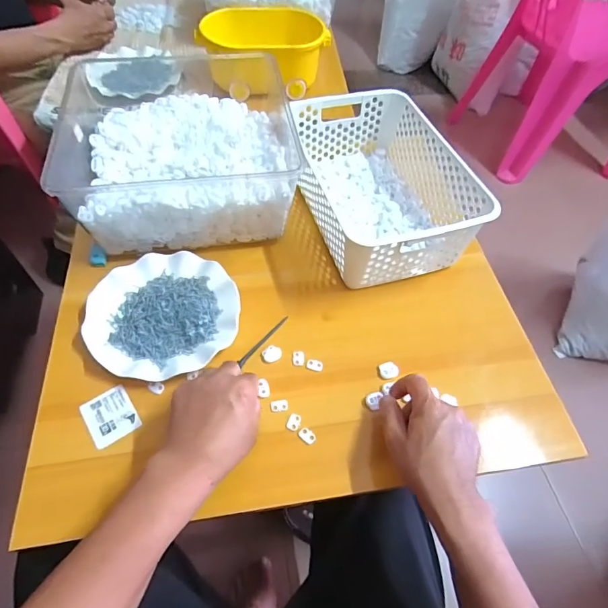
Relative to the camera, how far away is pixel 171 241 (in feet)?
1.881

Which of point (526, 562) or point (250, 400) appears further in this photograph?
point (526, 562)

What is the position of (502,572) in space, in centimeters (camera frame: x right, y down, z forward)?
(15.6, 21.2, 32.9)

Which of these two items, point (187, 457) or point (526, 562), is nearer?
point (187, 457)

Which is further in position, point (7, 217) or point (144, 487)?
point (7, 217)

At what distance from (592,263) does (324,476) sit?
3.567 ft

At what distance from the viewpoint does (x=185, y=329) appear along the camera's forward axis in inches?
20.02

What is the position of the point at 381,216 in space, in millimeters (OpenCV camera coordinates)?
(118, -133, 634)

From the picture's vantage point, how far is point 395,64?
1883 millimetres

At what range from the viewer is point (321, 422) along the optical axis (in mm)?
482

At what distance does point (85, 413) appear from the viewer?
46.3 centimetres

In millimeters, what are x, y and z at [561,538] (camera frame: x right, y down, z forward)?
(543, 495, 880)

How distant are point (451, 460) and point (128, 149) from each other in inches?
23.14

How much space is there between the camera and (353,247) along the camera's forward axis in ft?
1.681

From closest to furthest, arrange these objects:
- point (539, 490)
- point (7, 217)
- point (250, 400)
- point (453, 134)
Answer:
point (250, 400) → point (539, 490) → point (7, 217) → point (453, 134)

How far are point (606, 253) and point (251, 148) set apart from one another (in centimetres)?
100.6

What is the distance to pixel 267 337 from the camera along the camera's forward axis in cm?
52.5

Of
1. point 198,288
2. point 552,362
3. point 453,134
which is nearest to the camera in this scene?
point 198,288

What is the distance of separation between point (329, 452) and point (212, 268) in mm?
280

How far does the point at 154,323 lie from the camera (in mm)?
512

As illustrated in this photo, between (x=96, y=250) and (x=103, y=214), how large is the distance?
0.094 m

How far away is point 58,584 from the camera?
29.5cm

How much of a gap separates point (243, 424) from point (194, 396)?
52 mm
